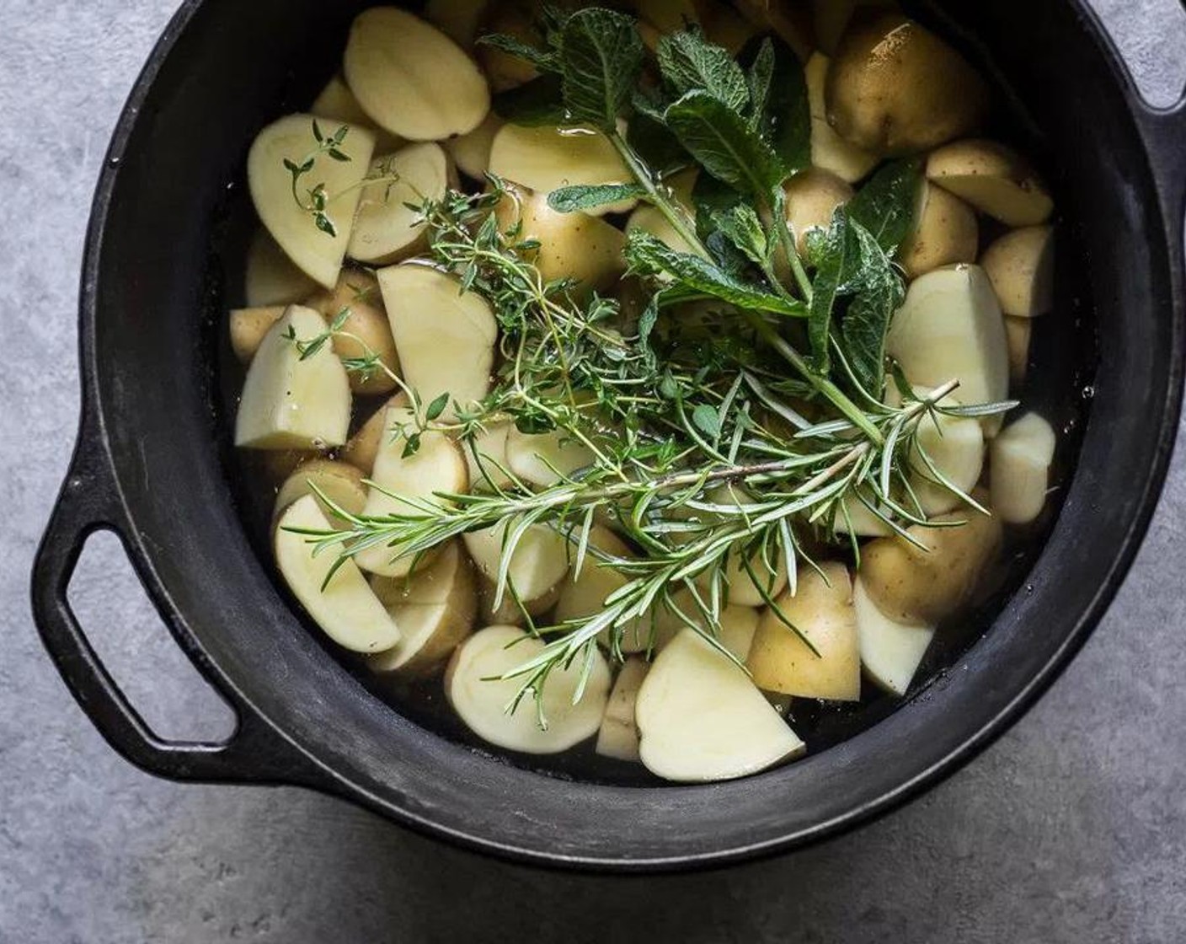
- How far apart are point [1055, 587] and the halved potato seen at [292, 212] in real space, point to point? Tell me briefly.
- Around 0.237 m, point to point.
- Are the camera and the mint leaf seen at [701, 276] separated by more than 0.3 m? True or false?
- True
- Estimate depth: the small whole potato seen at [900, 87]. Tell me briefly.
- I'd estimate 0.569 m.
- How far away from the viewer does the dark leafy green seen at [724, 144] sit? Tell me briefly.
- Close to 0.535 m.
- What distance is the pot handle seen at [93, 677] from the camera at? Tell me briefly.
- Close to 0.535 m.
- Guess how far point [1055, 587] is from the lens. Tell me briefly.
- 0.569 m or so.
